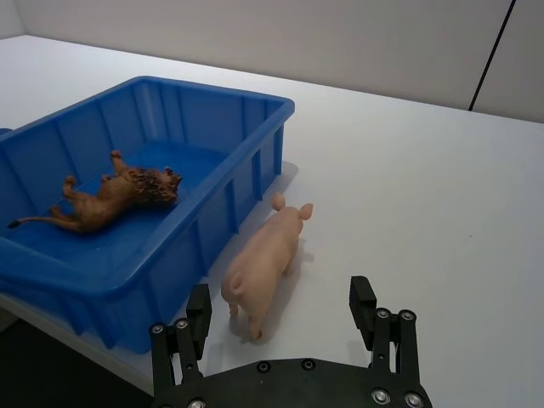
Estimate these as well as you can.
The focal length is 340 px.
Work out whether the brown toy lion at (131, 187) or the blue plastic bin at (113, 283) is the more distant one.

The brown toy lion.

